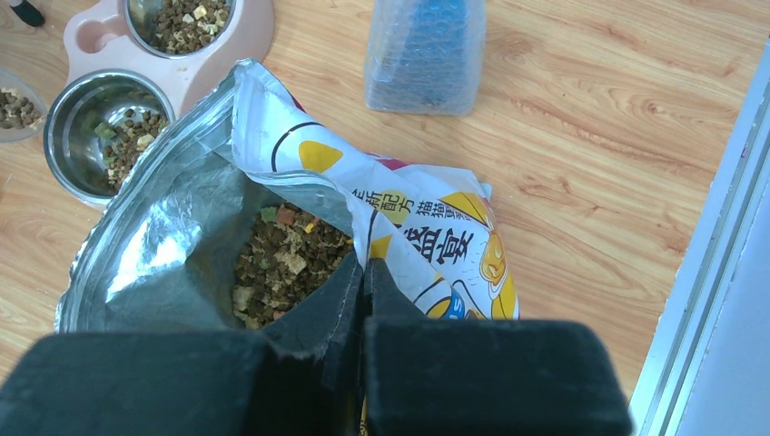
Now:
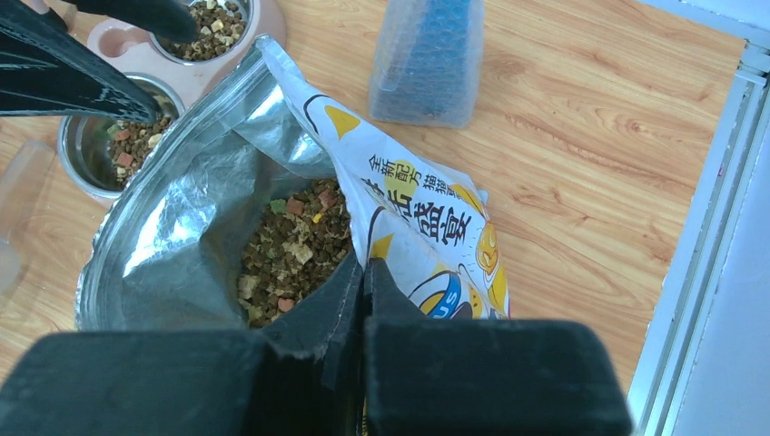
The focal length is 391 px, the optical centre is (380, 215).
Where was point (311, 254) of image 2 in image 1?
[305, 264]
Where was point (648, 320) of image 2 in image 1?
[659, 312]
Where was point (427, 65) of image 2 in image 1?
[423, 57]
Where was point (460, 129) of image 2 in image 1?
[462, 116]
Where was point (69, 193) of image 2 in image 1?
[62, 196]
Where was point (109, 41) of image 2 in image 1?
[86, 35]
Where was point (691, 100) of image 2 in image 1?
[715, 76]
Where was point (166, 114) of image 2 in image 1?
[154, 111]
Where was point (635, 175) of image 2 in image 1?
[649, 161]
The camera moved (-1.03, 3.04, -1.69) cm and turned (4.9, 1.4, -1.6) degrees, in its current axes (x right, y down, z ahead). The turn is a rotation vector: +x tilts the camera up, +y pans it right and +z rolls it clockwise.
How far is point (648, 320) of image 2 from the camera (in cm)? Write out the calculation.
Same point in image 1: (659, 312)
Lens distortion: small
Without the rotation = (659, 312) rotated by (-4.9, -1.4, 1.6) degrees = (649, 354)
Disparity in y = 354 - 320 = 34 px
Pixels from centre = 354 - 215 = 139 px
Depth = (focal length · move down - pixels from centre · move ahead) / disparity = (391 · 3.04 - 139 · (-1.69)) / 34 = (1188.64 - (-234.91)) / 34 = 1423.55 / 34 = 41.9 cm
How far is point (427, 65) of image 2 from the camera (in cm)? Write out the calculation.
Same point in image 1: (423, 57)
Lens distortion: small
Without the rotation = (423, 57) rotated by (-4.9, -1.4, 1.6) degrees = (416, 96)
Disparity in y = 96 - 65 = 31 px
Pixels from centre = 96 - 215 = -119 px
Depth = (focal length · move down - pixels from centre · move ahead) / disparity = (391 · 3.04 - (-119) · (-1.69)) / 31 = (1188.64 - 201.11) / 31 = 987.53 / 31 = 31.9 cm
